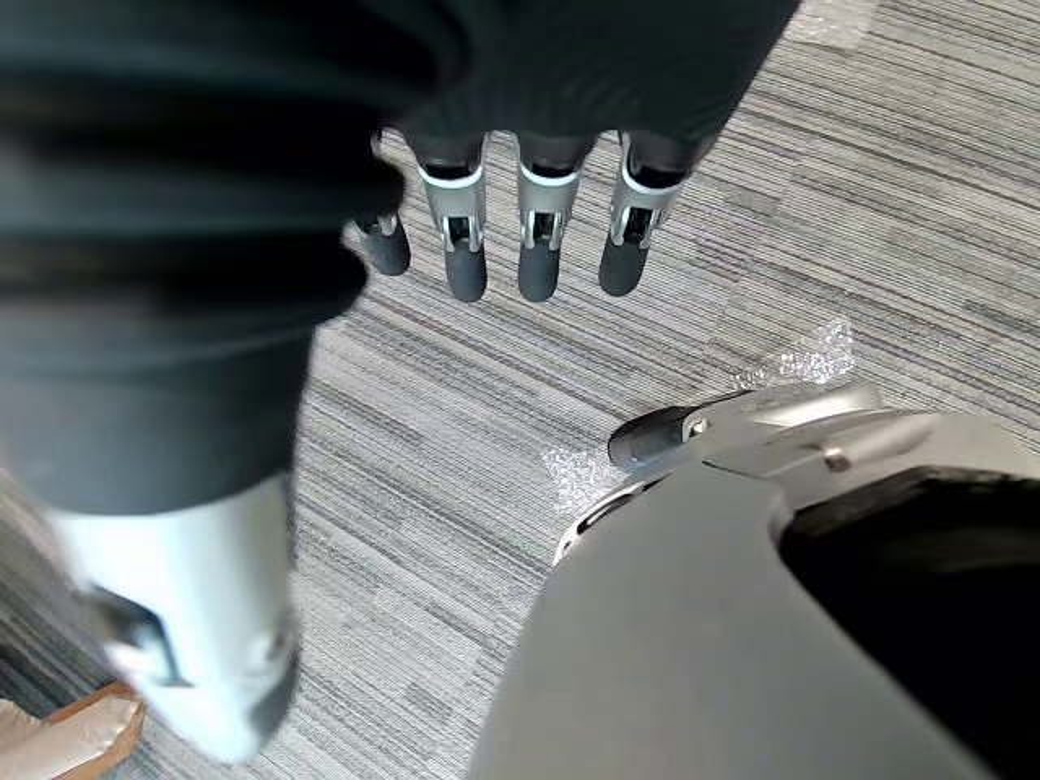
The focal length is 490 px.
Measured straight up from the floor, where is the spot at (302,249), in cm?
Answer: 56.2
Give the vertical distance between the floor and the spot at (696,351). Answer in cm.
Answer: 0.0
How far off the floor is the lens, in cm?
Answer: 60.6
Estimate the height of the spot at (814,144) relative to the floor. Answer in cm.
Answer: 0.0
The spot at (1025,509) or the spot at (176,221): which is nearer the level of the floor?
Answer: spot at (1025,509)
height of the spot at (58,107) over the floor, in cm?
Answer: 58.1
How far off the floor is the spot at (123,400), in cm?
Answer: 57.0
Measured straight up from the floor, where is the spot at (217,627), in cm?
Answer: 55.2
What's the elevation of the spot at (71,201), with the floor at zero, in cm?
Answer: 57.8
